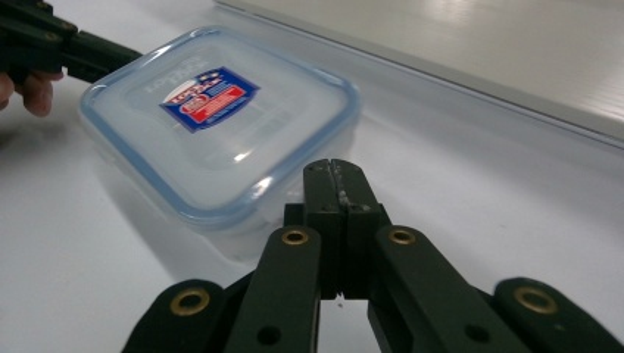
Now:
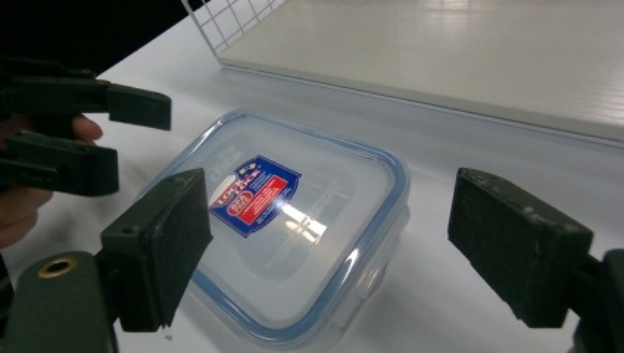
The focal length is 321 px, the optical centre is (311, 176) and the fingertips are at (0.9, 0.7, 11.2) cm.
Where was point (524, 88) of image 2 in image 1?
[524, 72]
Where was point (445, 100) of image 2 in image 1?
[442, 71]
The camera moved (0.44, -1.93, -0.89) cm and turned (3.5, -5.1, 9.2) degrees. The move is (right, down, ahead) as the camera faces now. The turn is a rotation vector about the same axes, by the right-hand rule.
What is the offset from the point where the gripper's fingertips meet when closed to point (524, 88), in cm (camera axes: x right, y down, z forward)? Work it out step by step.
Same point in image 1: (524, 72)
Lens distortion: small
With the camera's turn undone = (524, 72) rotated by (-3.5, 5.1, -9.2) degrees = (543, 51)
Shift in y = 51 - 88 = -37 px
Pixels from centre = 51 - 176 = -125 px
Depth = (focal length × move down - pixels from centre × move ahead) / shift = (321 × (-1.93) - (-125) × (-0.89)) / (-37) = (-619.53 - 111.25) / (-37) = -730.78 / (-37) = 19.8 cm
Right of the camera ≈ 13.3 cm
Down from the camera ≈ -5.4 cm
From the fingertips = (right, down, depth) - fingertips = (13.3, -5.4, 19.8) - (0.9, 0.7, 11.2) = (12.4, -6.1, 8.6) cm
Between the fingers? no
